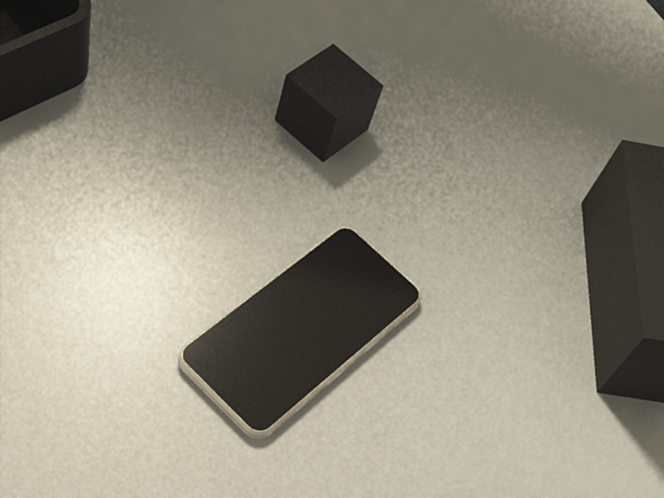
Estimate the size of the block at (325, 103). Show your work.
Real span ~ 6.3 cm
Edges: (295, 137), (359, 65)
Span in the image = sqrt((359 - 295)**2 + (137 - 65)**2) = 96 px
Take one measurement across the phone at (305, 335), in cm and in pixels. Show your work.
Real span ~ 7.2 cm
Edges: (262, 285), (339, 374)
Span in the image = sqrt((339 - 262)**2 + (374 - 285)**2) = 118 px
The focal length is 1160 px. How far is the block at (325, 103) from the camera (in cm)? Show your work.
Depth = focal length * real span / span in the image = 1160 * 6.3 / 96 = 76.1 cm
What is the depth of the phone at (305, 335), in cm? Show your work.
Depth = focal length * real span / span in the image = 1160 * 7.2 / 118 = 70.8 cm
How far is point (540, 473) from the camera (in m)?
0.672
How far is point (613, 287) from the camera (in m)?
0.711
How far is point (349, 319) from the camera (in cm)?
69.4
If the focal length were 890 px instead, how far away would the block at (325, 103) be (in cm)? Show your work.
Depth = focal length * real span / span in the image = 890 * 6.3 / 96 = 58.4 cm
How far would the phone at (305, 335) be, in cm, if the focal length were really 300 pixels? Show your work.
Depth = focal length * real span / span in the image = 300 * 7.2 / 118 = 18.3 cm
